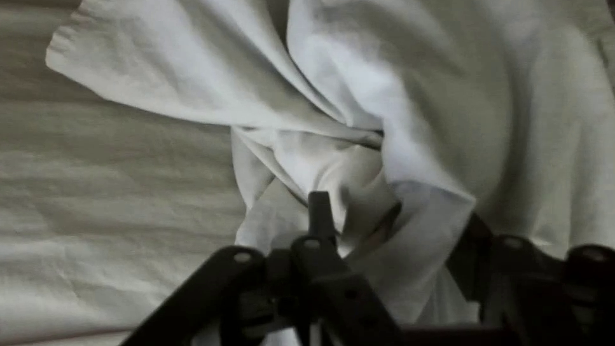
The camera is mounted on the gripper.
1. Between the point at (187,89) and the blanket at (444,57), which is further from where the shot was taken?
The point at (187,89)
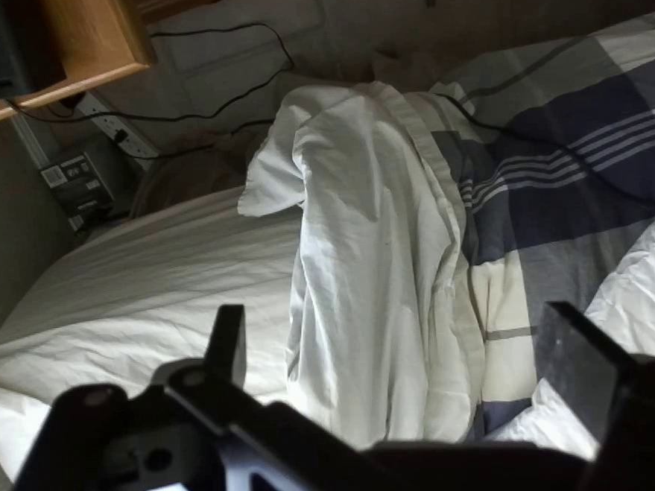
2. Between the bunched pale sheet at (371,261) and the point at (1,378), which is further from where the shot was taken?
The point at (1,378)
